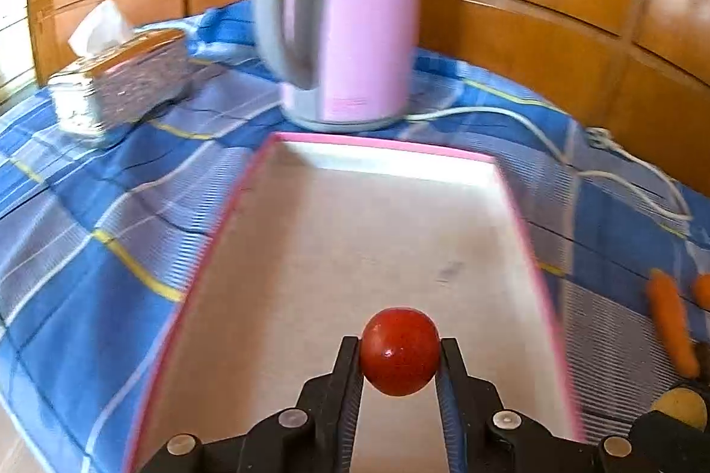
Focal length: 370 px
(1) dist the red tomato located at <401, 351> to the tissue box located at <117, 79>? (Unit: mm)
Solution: around 411 mm
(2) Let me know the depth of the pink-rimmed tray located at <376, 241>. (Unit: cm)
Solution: around 24.6 cm
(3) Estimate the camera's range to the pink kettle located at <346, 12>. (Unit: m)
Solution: around 0.268 m
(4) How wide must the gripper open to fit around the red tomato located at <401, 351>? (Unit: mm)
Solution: around 24 mm
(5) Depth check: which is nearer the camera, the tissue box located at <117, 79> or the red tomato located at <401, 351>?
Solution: the red tomato
